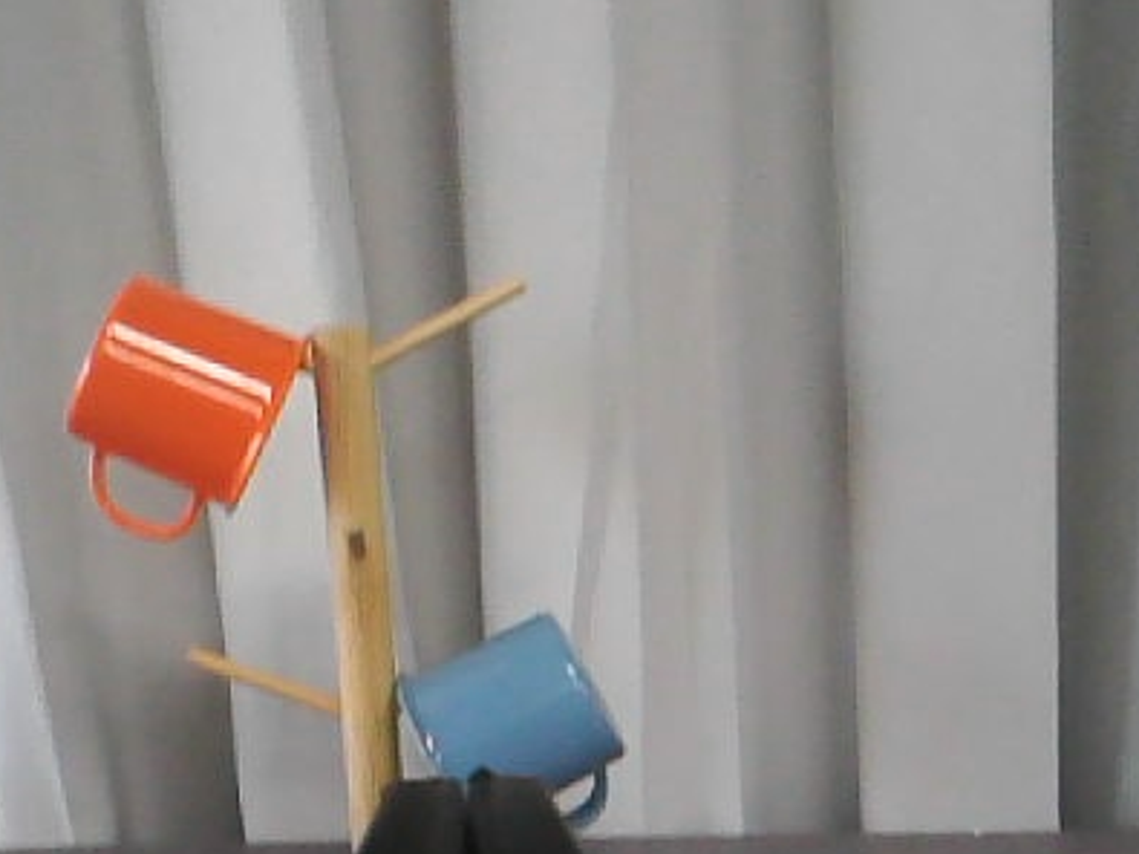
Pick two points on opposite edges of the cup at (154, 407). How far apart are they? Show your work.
Real size ≈ 6.8 cm
Opposite edges: (80, 373), (259, 455)
Apparent size = √((259 - 80)² + (455 - 373)²) = 197 px
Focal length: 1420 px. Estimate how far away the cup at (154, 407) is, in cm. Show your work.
Depth = focal length × real size / apparent size = 1420 × 6.8 / 197 = 49.0 cm
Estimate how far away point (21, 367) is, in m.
0.689
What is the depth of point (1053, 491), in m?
0.648
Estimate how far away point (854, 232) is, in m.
0.633
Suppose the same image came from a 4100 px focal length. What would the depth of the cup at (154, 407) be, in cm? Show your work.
Depth = focal length × real size / apparent size = 4100 × 6.8 / 197 = 141.5 cm
